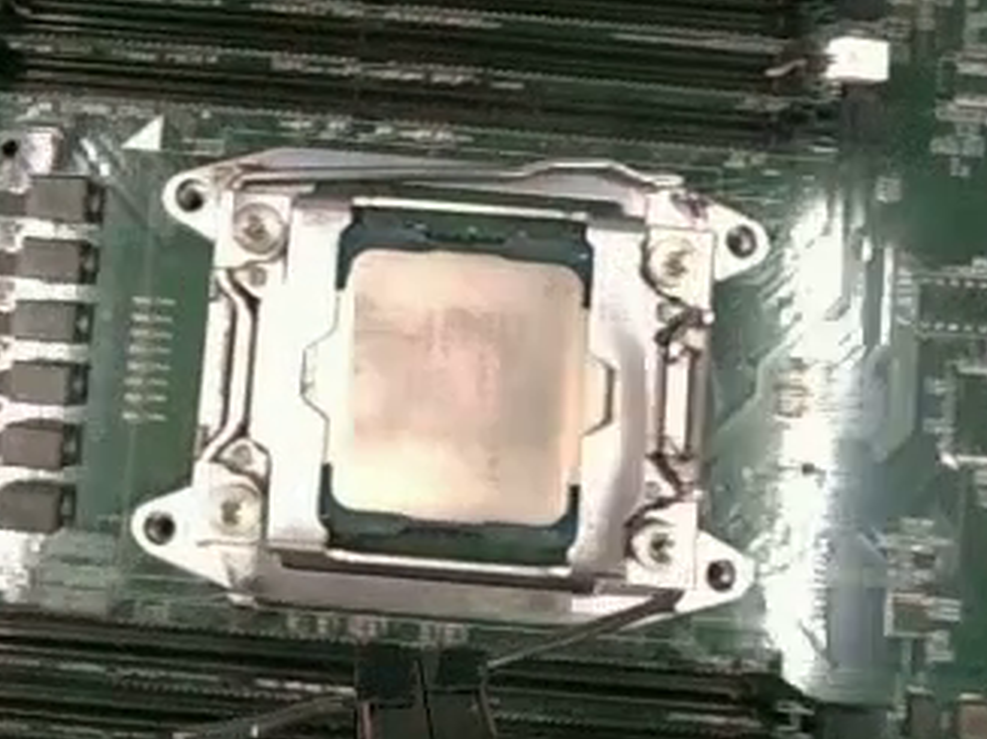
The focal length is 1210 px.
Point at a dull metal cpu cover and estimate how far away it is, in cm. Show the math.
Position in the image: (267, 383)
Edges: (203, 371), (705, 399)
Size in the image = √((705 − 203)² + (399 − 371)²) = 503 px
Actual size ≈ 8.3 cm
Distance = focal length × actual size ÷ size in the image = 1210 × 8.3 ÷ 503 = 20.0 cm
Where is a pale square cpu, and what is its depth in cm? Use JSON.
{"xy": [446, 377], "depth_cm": 19.5}
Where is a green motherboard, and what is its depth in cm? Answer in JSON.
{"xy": [961, 349], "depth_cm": 20.4}
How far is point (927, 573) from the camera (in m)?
0.200
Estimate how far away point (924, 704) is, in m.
0.198
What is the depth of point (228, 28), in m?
0.206
